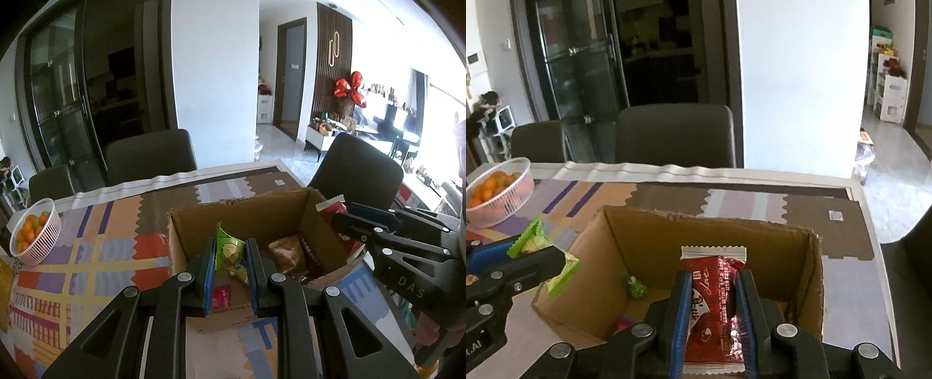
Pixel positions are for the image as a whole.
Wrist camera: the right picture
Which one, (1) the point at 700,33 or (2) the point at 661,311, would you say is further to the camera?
(1) the point at 700,33

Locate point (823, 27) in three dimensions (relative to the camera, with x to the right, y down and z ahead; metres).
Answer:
(0.536, -0.727, 0.958)

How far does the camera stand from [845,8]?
871mm

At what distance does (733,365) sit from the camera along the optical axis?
9.5cm

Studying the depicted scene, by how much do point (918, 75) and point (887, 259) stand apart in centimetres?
300.4

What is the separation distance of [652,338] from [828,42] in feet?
4.254

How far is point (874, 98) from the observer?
9.890 ft

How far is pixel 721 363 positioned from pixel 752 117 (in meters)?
1.315

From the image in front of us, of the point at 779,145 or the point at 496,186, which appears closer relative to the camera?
the point at 496,186

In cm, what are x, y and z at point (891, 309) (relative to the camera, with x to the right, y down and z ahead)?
(26.5, 16.3, 28.1)

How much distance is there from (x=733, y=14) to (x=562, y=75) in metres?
1.273

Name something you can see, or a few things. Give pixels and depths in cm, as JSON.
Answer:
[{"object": "red snack packet", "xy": [711, 299], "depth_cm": 10.7}, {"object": "small green candy", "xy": [635, 289], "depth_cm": 33.8}]

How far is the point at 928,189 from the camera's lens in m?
1.610

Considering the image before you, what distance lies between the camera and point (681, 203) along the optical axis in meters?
0.546

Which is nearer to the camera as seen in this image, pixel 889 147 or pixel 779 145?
pixel 779 145

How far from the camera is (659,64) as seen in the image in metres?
3.175

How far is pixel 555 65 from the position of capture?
161.2cm

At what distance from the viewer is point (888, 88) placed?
2519mm
